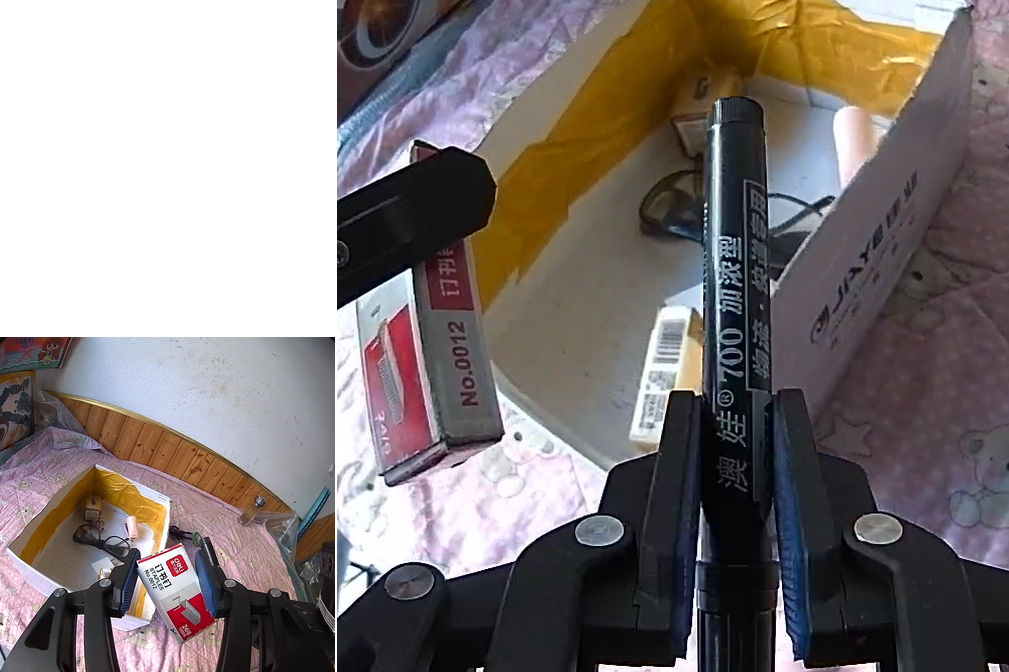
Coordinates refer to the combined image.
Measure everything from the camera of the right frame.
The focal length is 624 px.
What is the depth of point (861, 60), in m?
0.399
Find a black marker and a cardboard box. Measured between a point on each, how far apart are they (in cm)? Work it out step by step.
Black marker: at (733, 307), depth ≈ 12.2 cm
Cardboard box: at (876, 225), depth ≈ 28.4 cm
Offset across the image ≈ 7.2 cm
Depth offset = 28.4 − 12.2 = 16.2 cm
Total distance = √(offset across the image² + depth offset²) = √(7.2² + 16.2²) = 17.7 cm
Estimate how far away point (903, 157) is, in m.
0.281
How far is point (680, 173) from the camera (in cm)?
44.1
